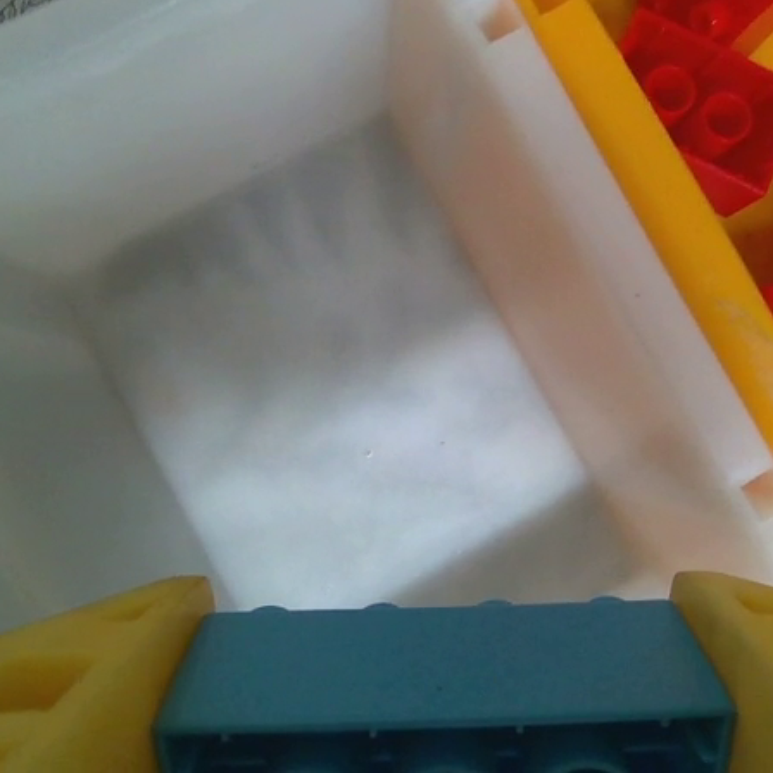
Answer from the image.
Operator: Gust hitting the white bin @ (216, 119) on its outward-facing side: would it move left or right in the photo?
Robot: right
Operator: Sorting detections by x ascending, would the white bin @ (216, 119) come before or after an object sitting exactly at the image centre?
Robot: before
